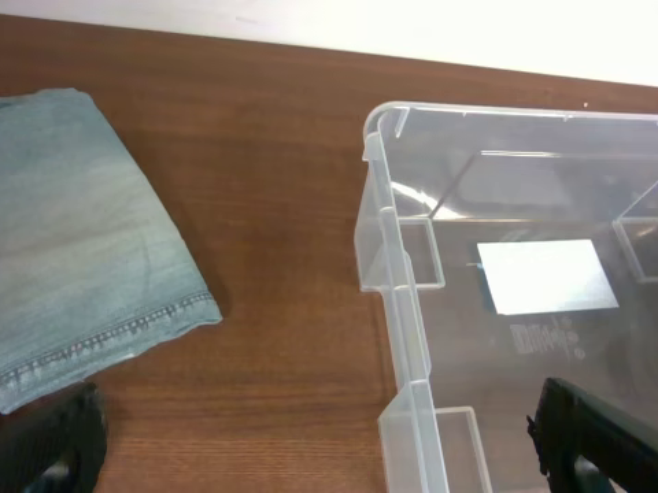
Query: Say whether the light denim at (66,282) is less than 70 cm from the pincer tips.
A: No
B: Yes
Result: B
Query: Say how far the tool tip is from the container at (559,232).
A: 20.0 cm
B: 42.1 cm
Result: B
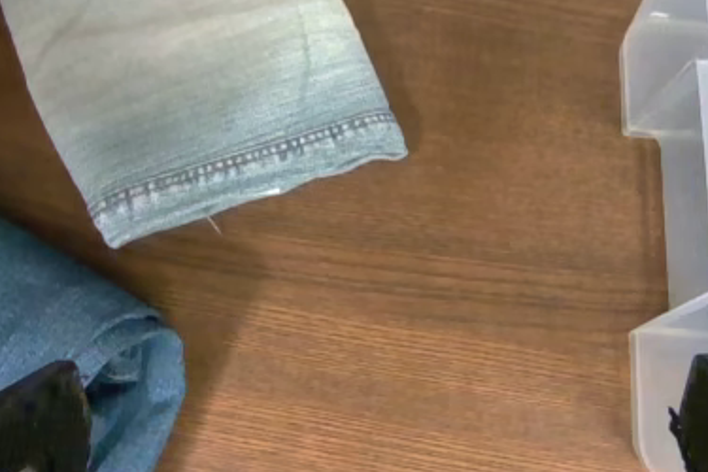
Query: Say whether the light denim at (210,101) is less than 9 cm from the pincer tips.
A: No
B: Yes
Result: A
